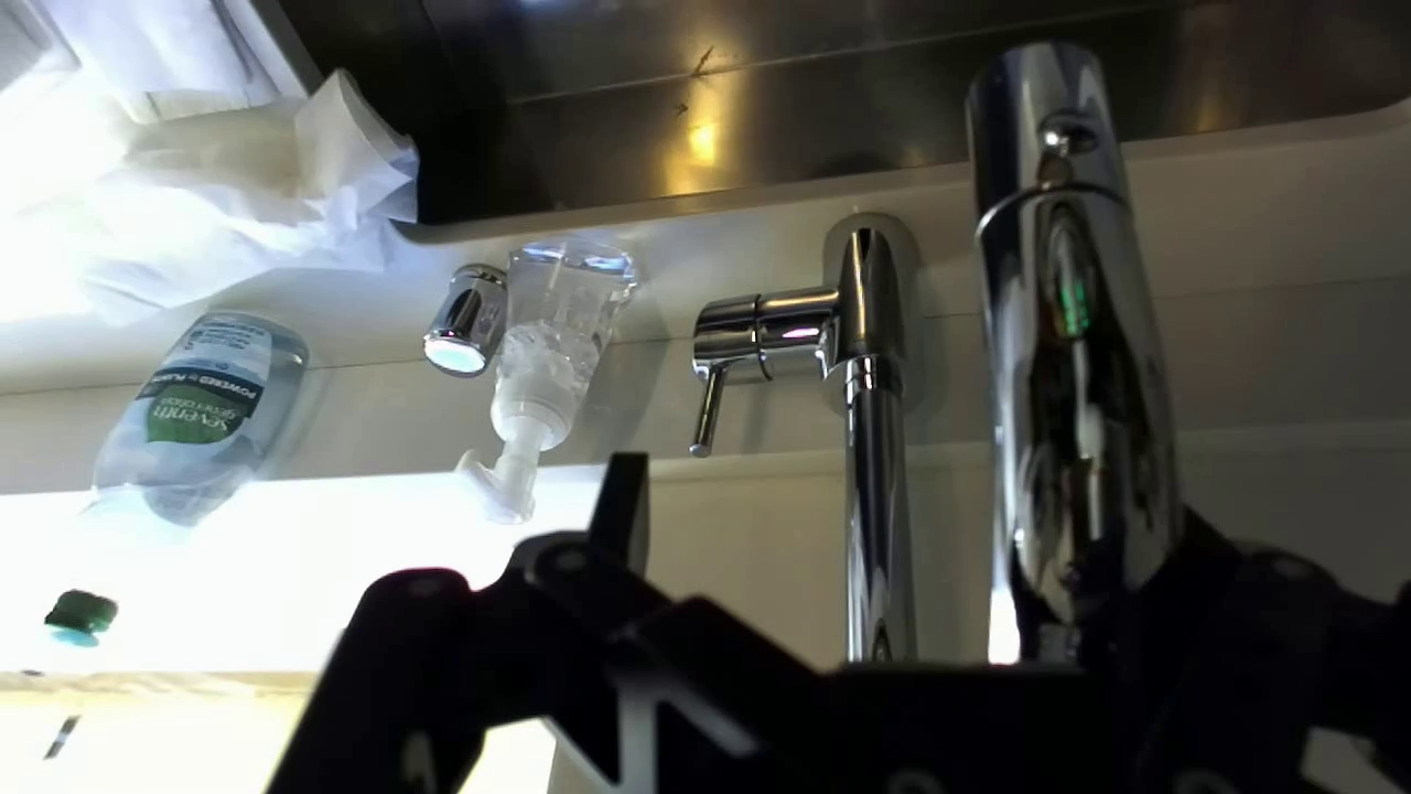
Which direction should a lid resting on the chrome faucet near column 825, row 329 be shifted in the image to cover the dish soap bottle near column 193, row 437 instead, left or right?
left
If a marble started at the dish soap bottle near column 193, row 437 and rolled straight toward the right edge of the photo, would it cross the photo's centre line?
yes
